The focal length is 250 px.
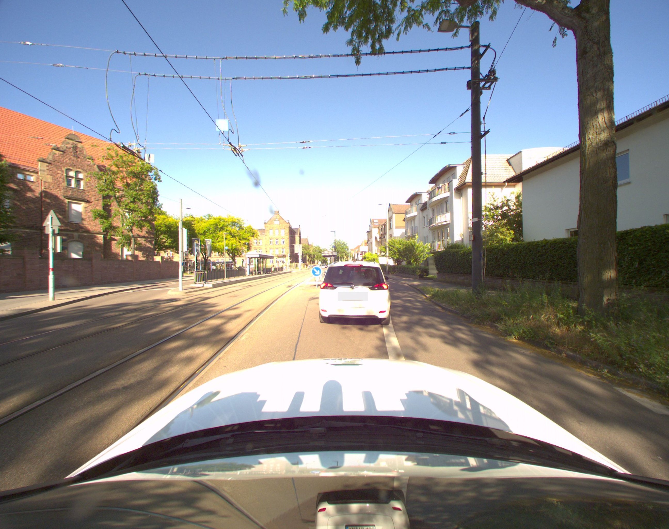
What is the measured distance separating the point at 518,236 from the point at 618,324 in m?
14.9

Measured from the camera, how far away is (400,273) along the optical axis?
29.0 m

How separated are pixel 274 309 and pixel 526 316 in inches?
286

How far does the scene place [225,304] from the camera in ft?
33.3

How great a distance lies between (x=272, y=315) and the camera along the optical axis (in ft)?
25.3

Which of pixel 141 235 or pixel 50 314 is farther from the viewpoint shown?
pixel 141 235

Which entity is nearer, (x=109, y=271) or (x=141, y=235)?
(x=109, y=271)

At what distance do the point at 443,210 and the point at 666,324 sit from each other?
2554 cm

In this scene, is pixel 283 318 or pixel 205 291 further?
pixel 205 291

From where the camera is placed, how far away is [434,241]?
2755cm

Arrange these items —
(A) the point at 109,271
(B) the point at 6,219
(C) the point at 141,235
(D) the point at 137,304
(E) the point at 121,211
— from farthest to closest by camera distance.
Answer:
(C) the point at 141,235, (E) the point at 121,211, (A) the point at 109,271, (B) the point at 6,219, (D) the point at 137,304

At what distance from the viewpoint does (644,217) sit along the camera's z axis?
34.3 ft

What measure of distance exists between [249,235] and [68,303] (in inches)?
1858

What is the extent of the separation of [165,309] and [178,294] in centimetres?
537

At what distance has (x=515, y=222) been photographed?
17.5 meters

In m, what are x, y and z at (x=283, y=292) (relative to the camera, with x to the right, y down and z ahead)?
(-3.14, 1.64, 14.03)

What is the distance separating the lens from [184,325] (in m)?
6.60

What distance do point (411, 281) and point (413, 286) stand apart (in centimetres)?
455

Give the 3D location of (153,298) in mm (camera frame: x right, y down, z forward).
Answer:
(-9213, 1726, 12430)

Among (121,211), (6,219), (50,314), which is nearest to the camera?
(50,314)

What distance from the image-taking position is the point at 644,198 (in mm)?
10421

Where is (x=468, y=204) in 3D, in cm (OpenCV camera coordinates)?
(1215, -544, 2347)

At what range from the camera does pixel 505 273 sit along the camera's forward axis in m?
11.7
